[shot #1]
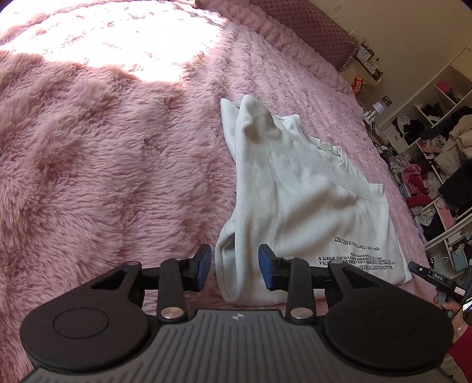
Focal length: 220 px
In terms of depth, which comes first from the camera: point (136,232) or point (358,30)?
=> Point (136,232).
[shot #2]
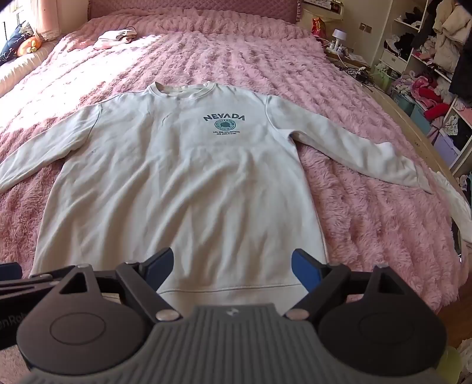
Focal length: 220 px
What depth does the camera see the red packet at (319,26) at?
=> 1397 mm.
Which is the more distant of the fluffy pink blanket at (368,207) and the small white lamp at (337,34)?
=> The small white lamp.
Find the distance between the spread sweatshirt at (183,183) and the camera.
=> 351 mm.
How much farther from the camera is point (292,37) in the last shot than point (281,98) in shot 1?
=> 770 mm.
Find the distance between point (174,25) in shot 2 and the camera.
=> 1224 mm.
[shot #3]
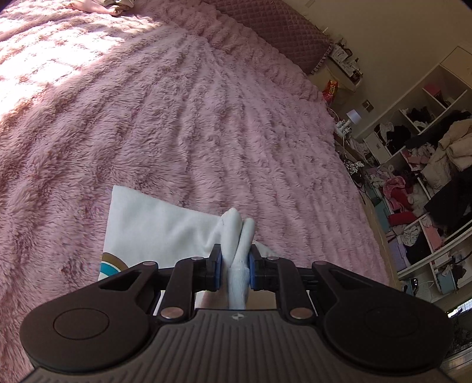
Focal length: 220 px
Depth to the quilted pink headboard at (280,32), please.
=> 1292 mm.
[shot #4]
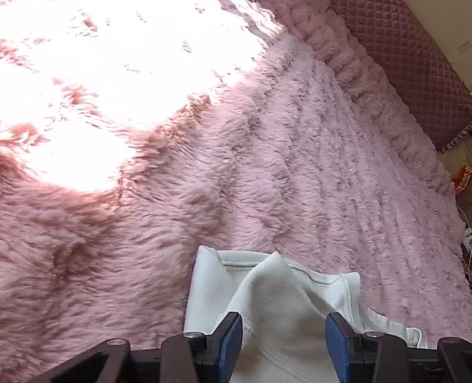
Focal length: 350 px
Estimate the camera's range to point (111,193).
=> 209 mm.
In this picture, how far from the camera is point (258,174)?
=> 372 mm.
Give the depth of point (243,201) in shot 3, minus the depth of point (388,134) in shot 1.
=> -1948 mm.
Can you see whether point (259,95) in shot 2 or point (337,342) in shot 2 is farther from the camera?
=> Point (259,95) in shot 2.
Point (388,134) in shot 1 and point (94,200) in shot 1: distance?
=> 3174 mm.
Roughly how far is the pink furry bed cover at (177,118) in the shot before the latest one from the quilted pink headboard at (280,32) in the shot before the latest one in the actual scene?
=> 1460 mm.
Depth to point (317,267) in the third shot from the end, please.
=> 96 mm.
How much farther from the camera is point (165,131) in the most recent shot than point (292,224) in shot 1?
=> 55 mm.
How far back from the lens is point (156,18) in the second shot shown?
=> 1244 mm.
